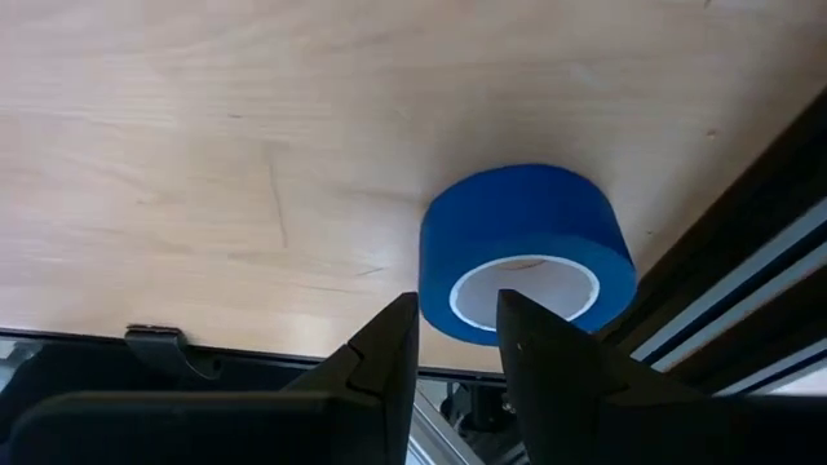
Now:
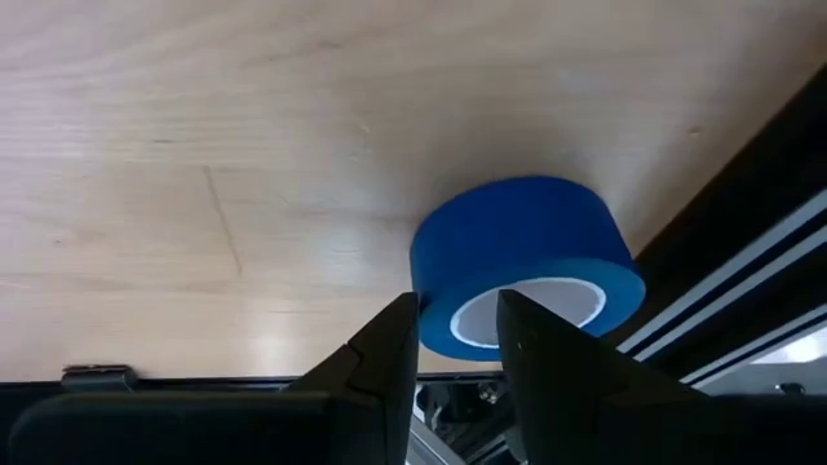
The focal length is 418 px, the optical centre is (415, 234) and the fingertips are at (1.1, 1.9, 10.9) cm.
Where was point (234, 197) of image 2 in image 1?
[288, 173]
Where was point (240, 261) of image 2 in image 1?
[287, 234]
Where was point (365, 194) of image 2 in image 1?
[393, 174]
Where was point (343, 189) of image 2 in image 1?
[376, 170]
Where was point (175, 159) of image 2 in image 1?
[246, 134]
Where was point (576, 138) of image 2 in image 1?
[587, 134]
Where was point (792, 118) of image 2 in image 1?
[812, 121]
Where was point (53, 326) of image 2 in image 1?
[124, 285]
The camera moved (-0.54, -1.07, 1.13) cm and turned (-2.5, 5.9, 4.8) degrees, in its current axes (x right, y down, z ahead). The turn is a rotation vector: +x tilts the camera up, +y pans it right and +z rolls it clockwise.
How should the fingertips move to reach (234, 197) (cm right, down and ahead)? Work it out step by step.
In image 1: (288, 173)
Lens distortion: small
With the camera's turn undone = (288, 173) rotated by (2.5, -5.9, -4.8) degrees = (232, 165)
Parallax in y = 165 - 197 = -32 px
Pixels from centre = 165 - 234 = -69 px
Depth = (focal length × move down - pixels from centre × move ahead) / parallax = (418 × (-1.07) - (-69) × 1.13) / (-32) = (-447.26 - (-77.97)) / (-32) = -369.29 / (-32) = 11.5 cm
Right of the camera = (x - centre x) × depth / focal length = (234 - 415) × 11.5 / 418 = -5.0 cm
Down from the camera = (y - centre y) × depth / focal length = (197 - 234) × 11.5 / 418 = -1.0 cm
Offset = (right, down, depth) - fingertips = (-5.0, -1.0, 11.5) - (1.1, 1.9, 10.9) = (-6.1, -2.9, 0.6) cm
Would closing now pinch that exact spot? no
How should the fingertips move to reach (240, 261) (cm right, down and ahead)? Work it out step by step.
In image 1: (287, 234)
Lens distortion: small
With the camera's turn undone = (287, 234) rotated by (2.5, -5.9, -4.8) degrees = (238, 228)
Parallax in y = 228 - 261 = -33 px
Pixels from centre = 228 - 234 = -6 px
Depth = (focal length × move down - pixels from centre × move ahead) / parallax = (418 × (-1.07) - (-6) × 1.13) / (-33) = (-447.26 - (-6.78)) / (-33) = -440.48 / (-33) = 13.3 cm
Right of the camera = (x - centre x) × depth / focal length = (240 - 415) × 13.3 / 418 = -5.6 cm
Down from the camera = (y - centre y) × depth / focal length = (261 - 234) × 13.3 / 418 = 0.9 cm
Offset = (right, down, depth) - fingertips = (-5.6, 0.9, 13.3) - (1.1, 1.9, 10.9) = (-6.7, -1.0, 2.4) cm
Would closing now pinch that exact spot? no
